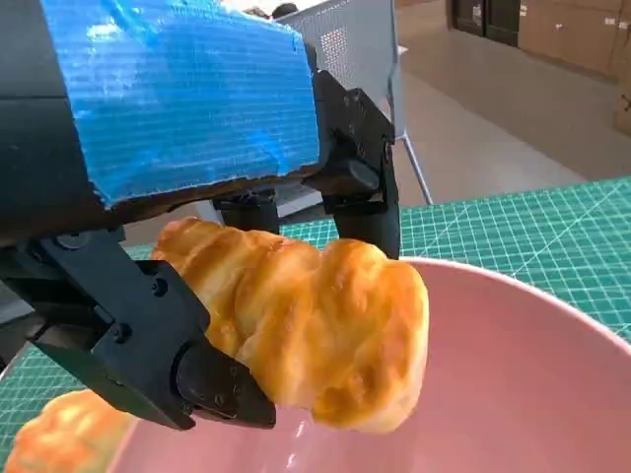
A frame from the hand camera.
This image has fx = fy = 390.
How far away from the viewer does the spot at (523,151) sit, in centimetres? 154.5
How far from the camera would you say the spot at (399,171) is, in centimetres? 154.2
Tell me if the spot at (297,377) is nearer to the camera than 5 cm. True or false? false
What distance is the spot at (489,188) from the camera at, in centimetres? 142.7
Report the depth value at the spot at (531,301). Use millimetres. 153
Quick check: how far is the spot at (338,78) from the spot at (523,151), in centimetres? 103.6
